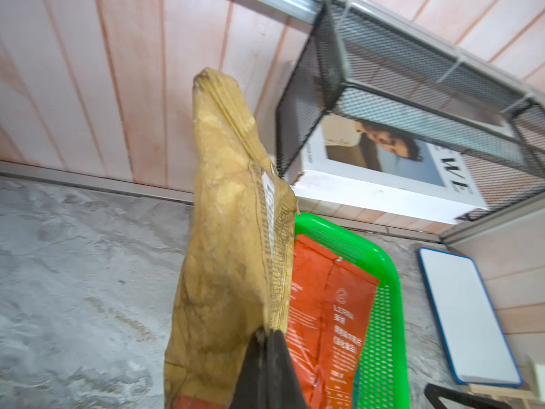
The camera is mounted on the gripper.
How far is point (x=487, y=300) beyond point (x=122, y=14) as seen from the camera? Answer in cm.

36.3

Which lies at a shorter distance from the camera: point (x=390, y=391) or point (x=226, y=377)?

point (x=226, y=377)

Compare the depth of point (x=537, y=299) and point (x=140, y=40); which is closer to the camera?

point (x=140, y=40)

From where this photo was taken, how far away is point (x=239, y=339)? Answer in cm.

9.2

